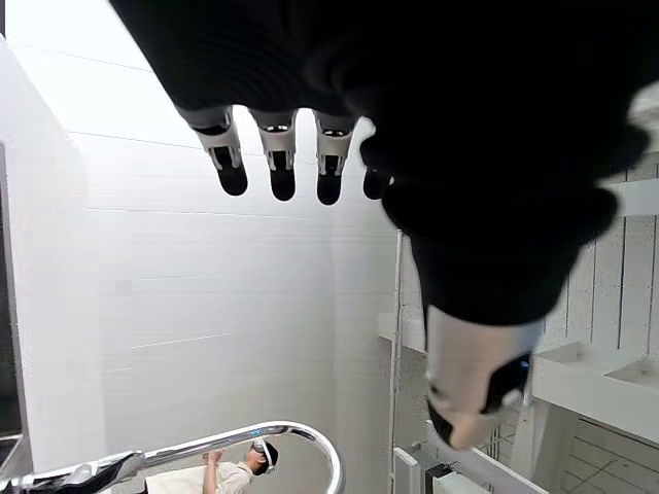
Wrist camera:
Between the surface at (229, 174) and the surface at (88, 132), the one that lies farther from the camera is the surface at (88, 132).
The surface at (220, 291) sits 184.8 centimeters from the camera.
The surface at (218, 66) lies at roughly 6.2 centimeters from the camera.
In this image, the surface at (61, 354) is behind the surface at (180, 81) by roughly 58.4 centimeters.
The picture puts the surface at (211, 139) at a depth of 13.0 centimeters.
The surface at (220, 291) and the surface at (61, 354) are 120.3 centimeters apart.
